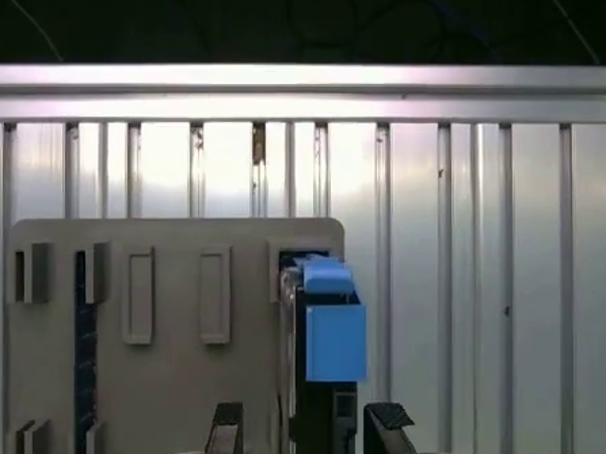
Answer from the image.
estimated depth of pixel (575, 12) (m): 1.21
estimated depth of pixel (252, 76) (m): 0.34
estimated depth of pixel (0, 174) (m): 0.33
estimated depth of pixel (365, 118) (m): 0.35
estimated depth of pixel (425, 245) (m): 0.35
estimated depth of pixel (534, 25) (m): 1.20
